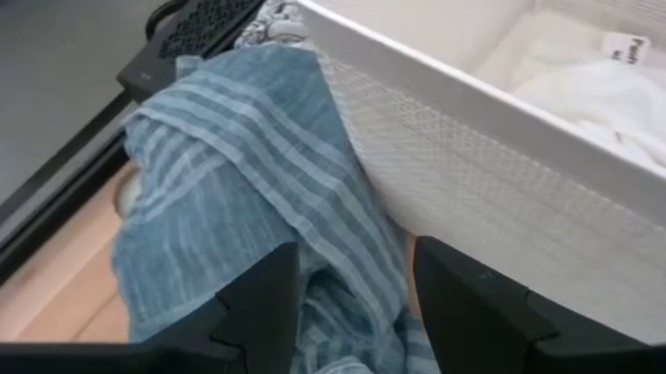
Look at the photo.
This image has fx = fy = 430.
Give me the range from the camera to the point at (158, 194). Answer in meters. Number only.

0.268

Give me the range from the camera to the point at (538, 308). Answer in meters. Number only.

0.069

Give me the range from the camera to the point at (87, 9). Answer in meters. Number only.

1.973

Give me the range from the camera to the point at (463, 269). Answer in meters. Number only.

0.086

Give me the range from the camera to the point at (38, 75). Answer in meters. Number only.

1.832

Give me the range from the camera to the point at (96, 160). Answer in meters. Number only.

0.407

